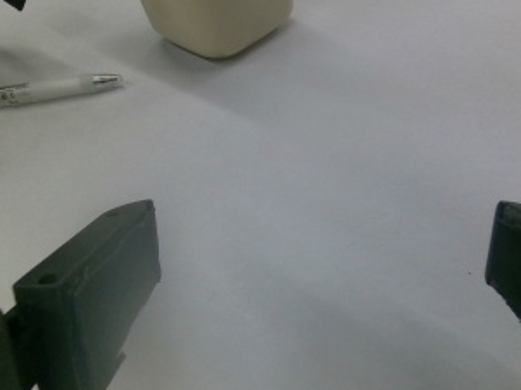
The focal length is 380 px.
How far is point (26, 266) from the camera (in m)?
0.154
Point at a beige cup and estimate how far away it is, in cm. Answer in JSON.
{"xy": [213, 18], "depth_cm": 21.0}
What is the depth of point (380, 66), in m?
0.221
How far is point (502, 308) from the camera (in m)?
0.126
